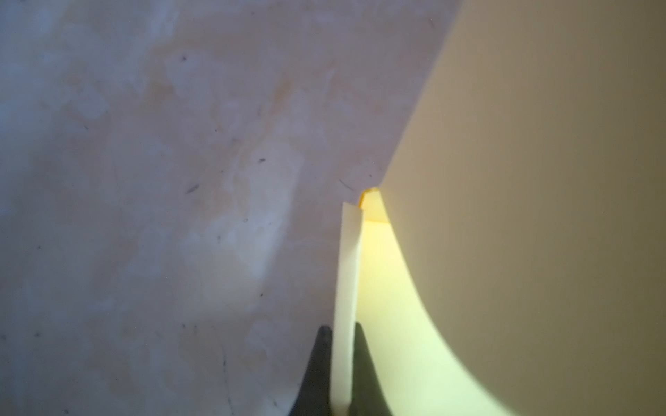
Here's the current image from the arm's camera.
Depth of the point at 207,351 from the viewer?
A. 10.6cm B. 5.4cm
A
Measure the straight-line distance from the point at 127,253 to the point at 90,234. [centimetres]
1.9cm
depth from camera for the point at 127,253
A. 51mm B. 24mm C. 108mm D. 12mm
C
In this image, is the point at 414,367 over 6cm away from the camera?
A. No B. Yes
B
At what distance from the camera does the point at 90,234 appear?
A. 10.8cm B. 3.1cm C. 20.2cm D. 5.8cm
A
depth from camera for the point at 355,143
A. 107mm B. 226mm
A
